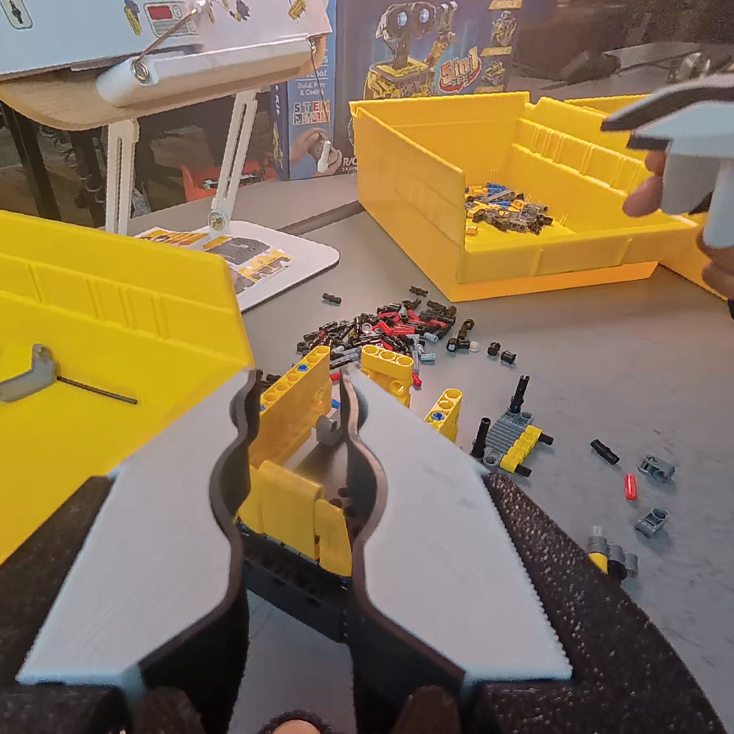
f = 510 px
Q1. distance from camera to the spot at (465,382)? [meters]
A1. 0.352 meters.

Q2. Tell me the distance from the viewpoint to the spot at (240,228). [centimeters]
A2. 55.5 centimeters.

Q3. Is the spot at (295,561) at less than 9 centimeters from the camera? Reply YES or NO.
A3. NO.

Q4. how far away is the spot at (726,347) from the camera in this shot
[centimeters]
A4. 40.5 centimeters.

